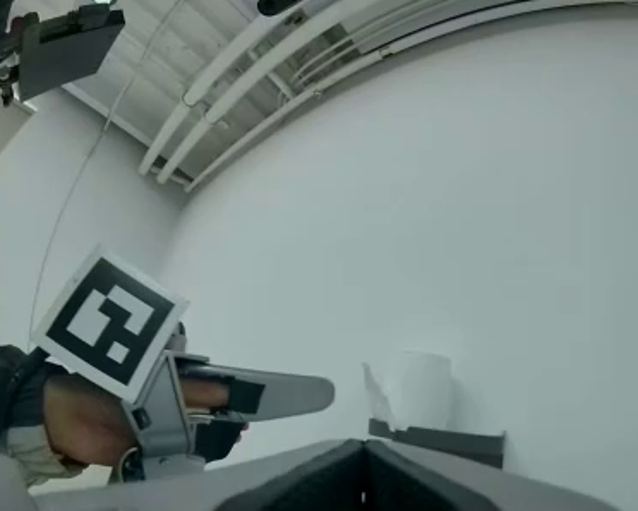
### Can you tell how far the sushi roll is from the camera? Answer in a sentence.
I can't spot any sushi roll.

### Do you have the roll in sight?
yes

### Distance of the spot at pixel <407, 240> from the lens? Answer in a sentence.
The spot at pixel <407, 240> lies at roughly 525 millimetres from the camera.

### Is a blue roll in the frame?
no

